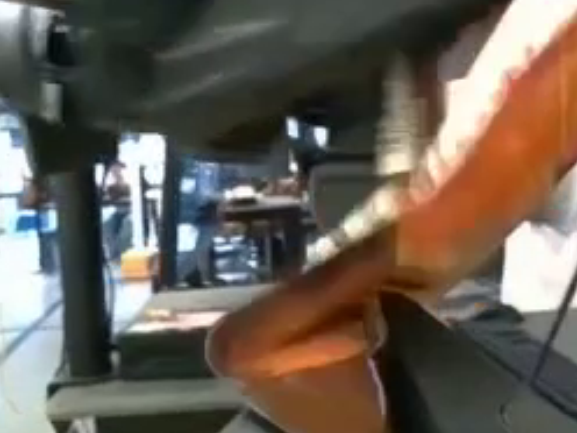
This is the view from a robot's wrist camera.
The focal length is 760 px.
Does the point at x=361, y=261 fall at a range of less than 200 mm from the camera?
Yep.
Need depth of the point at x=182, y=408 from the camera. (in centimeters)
About 77.1 cm.
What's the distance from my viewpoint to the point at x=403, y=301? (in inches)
About 3.6 in.
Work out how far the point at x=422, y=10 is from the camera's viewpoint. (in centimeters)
About 10.6 cm.
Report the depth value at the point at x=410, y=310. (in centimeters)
About 9.5 cm.
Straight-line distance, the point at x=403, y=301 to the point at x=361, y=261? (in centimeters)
About 0.9 cm.
